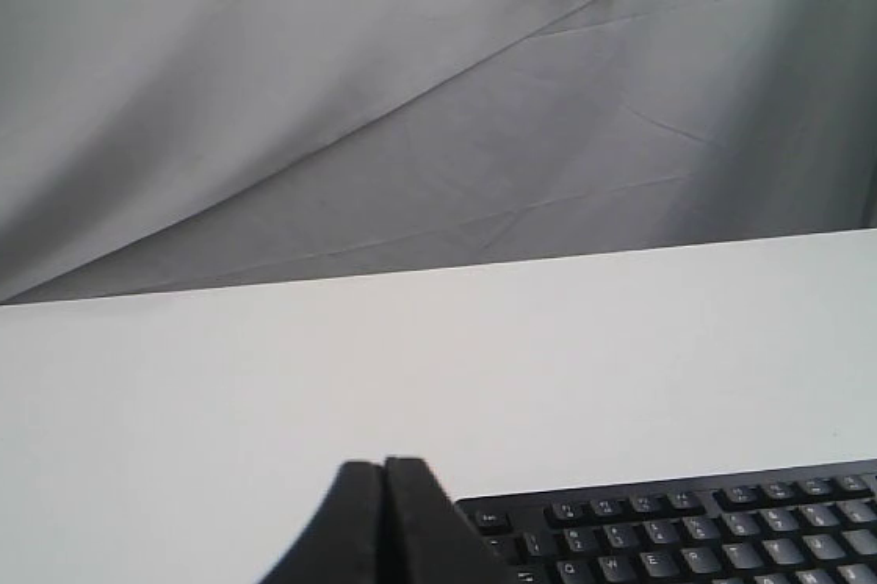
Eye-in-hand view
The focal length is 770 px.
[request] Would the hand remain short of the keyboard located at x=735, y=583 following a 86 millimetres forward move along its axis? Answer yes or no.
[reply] Yes.
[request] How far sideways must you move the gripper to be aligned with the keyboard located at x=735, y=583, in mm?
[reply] 151 to the right
